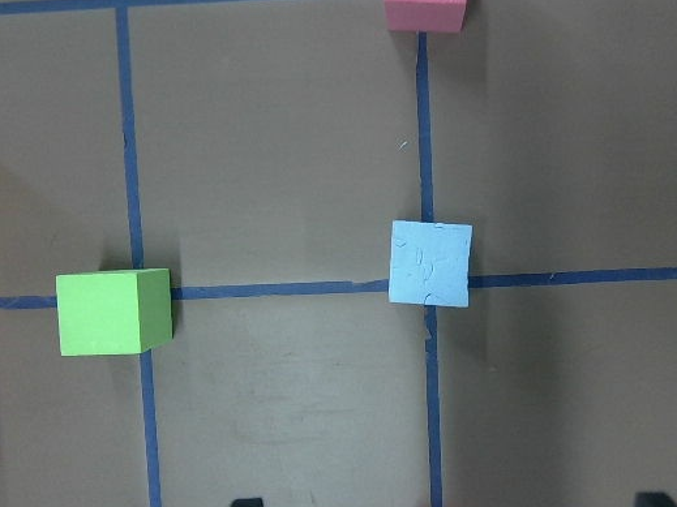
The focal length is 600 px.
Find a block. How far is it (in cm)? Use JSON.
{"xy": [112, 312], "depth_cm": 45.4}
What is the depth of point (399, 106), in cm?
49.0
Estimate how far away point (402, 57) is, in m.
0.487
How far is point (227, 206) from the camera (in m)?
0.499
